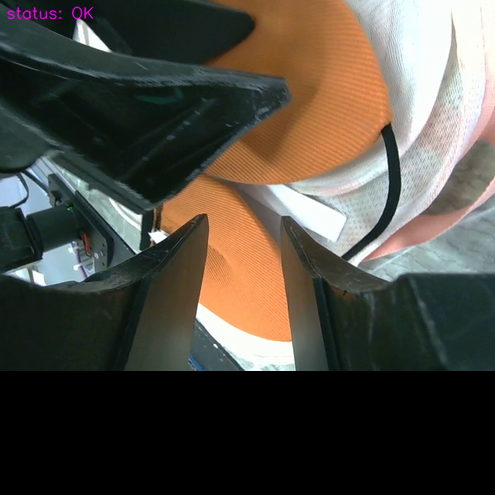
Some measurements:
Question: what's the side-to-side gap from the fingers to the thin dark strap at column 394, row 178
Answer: 2.8 inches to the right.

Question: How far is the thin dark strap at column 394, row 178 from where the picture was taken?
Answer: About 5.5 inches.

